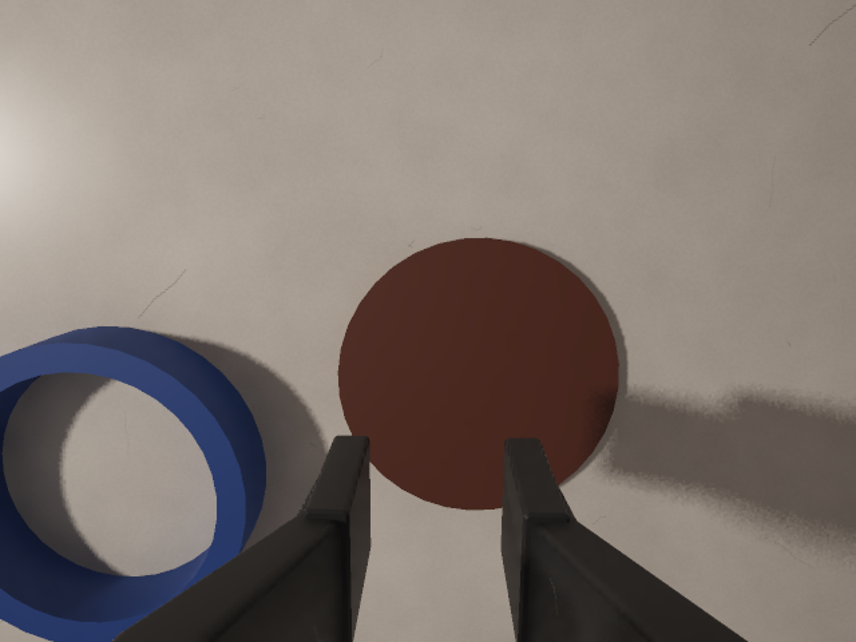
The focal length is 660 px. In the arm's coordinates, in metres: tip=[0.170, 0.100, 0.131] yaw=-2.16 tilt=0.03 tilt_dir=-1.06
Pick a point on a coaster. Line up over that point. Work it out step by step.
Coaster: pixel (476, 368)
Going straight down, the gripper lands at: (434, 394)
Error right in the image ≈ 0.013 m
Error up in the image ≈ 0.009 m
Image right, in the arm's axes = (cos(yaw), sin(yaw)) = (cos(-2.16), sin(-2.16)) = (-0.556, -0.831)
Image up, in the arm's axes = (-sin(yaw), cos(yaw)) = (0.831, -0.556)
Move = error right × image right + error up × image up = 0.013 × (-0.556, -0.831) + 0.009 × (0.831, -0.556) = (0.000, -0.016) m
Goal = tip + move = (0.170, 0.100) + (0.000, -0.016) = (0.170, 0.084) m
Distance to move = √(0.000² + (-0.016)²) = 0.016 m
Already lined up (within 0.02 m)? 0.016 < 0.02, so yes
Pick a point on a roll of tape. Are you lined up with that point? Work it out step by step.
Roll of tape: pixel (217, 424)
Going straight down, the gripper lands at: (434, 394)
Error right in the image ≈ -0.060 m
Error up in the image ≈ -0.003 m
Image right, in the arm's axes = (cos(yaw), sin(yaw)) = (cos(-2.16), sin(-2.16)) = (-0.556, -0.831)
Image up, in the arm's axes = (-sin(yaw), cos(yaw)) = (0.831, -0.556)
Move = error right × image right + error up × image up = -0.060 × (-0.556, -0.831) + (-0.003) × (0.831, -0.556) = (0.031, 0.052) m
Goal = tip + move = (0.170, 0.100) + (0.031, 0.052) = (0.201, 0.152) m
Distance to move = √(0.031² + 0.052²) = 0.061 m
Lined up (within 0.02 m)? 0.061 ≥ 0.02, so no
